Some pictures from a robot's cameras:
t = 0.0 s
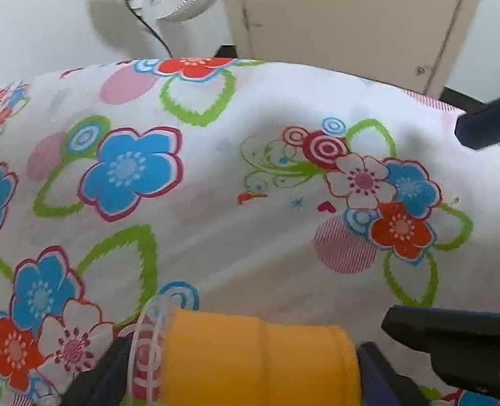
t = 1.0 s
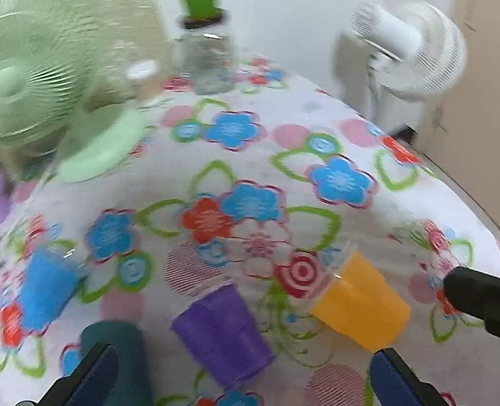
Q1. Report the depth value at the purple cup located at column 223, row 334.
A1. 20.6 centimetres.

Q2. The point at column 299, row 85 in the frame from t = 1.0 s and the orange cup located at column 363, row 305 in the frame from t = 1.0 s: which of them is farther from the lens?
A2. The point at column 299, row 85 in the frame from t = 1.0 s.

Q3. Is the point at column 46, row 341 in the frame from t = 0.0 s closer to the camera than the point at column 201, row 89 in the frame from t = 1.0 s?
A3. Yes.

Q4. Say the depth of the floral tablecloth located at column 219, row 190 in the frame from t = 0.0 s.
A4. 18.6 centimetres.

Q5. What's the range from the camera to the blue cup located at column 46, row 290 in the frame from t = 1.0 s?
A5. 25.6 centimetres.

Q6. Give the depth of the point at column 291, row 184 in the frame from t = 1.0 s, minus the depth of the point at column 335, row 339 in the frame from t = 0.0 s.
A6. 25.8 centimetres.

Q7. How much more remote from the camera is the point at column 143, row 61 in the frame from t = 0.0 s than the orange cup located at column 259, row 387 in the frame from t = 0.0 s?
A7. 18.3 centimetres.

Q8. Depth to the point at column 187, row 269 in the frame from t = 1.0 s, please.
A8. 30.6 centimetres.

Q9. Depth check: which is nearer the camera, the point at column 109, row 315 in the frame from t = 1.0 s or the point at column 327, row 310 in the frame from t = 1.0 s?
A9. The point at column 327, row 310 in the frame from t = 1.0 s.

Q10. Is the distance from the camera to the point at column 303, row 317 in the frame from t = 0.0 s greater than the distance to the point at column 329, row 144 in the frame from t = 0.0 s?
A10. No.

